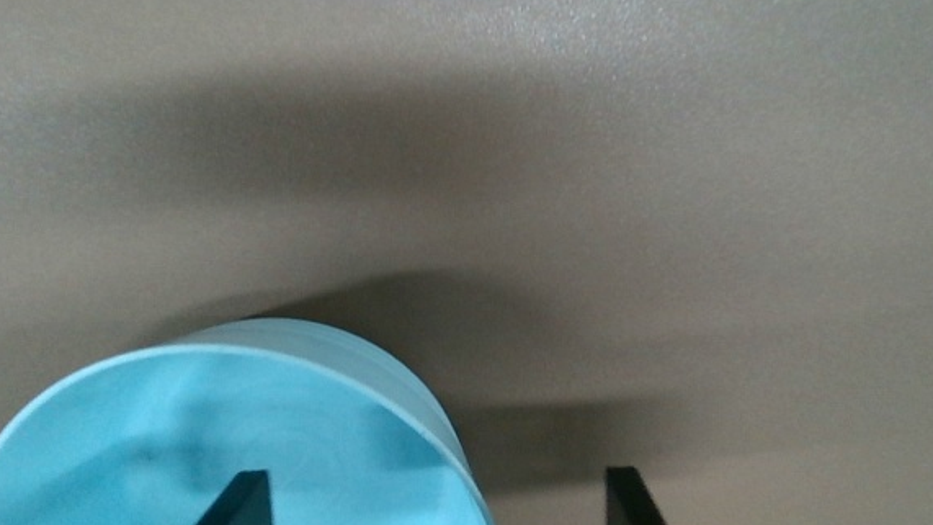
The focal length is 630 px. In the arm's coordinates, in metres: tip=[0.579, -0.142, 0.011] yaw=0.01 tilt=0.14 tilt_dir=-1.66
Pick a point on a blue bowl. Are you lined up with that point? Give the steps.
Blue bowl: at (111, 462)
Where the gripper would land: (443, 450)
Gap right in the picture ≈ -0.091 m
Gap up in the picture ≈ 0.003 m
Picture right, in the arm's axes = (cos(yaw), sin(yaw)) = (cos(0.01), sin(0.01)) = (1.000, 0.010)
Picture up, in the arm's axes = (-sin(yaw), cos(yaw)) = (-0.010, 1.000)
Move = gap right · picture right + gap up · picture up = -0.091 · (1.000, 0.010) + 0.003 · (-0.010, 1.000) = (-0.091, 0.002) m
Target = tip + move = (0.579, -0.142) + (-0.091, 0.002) = (0.488, -0.140) m
Distance to move = √((-0.091)² + 0.002²) = 0.091 m
Lined up (within 0.02 m)? 0.091 ≥ 0.02, so no
